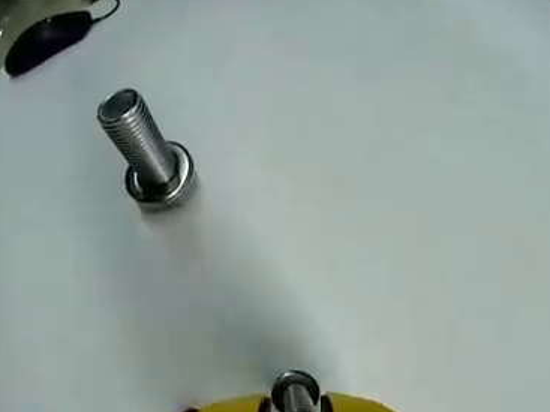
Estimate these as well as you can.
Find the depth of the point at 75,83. 22.5 centimetres
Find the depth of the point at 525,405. 11.6 centimetres
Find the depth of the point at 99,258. 15.8 centimetres
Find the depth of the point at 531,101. 22.0 centimetres
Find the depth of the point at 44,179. 18.4 centimetres
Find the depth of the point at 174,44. 23.6 centimetres
